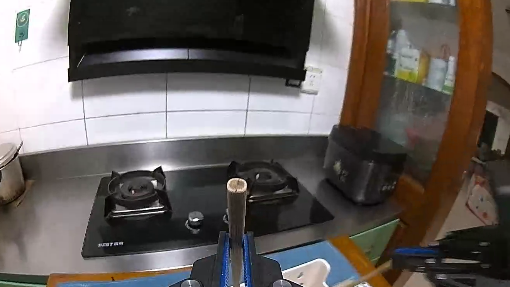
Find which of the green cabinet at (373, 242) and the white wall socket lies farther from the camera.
The white wall socket
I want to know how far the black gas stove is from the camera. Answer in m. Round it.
Approximately 0.65 metres
